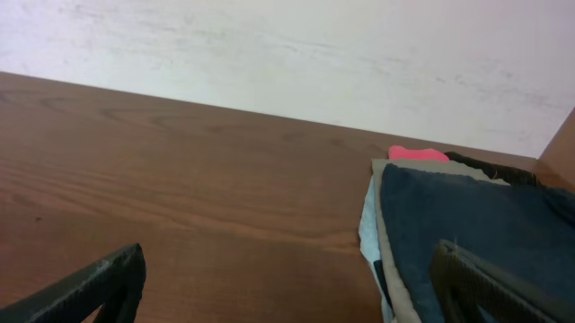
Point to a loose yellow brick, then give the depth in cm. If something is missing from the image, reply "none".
none
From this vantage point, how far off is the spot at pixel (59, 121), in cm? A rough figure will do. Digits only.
46
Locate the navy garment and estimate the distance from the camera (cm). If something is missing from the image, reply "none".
(475, 223), 34 cm
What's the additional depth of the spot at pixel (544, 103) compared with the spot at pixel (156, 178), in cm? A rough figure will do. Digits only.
17
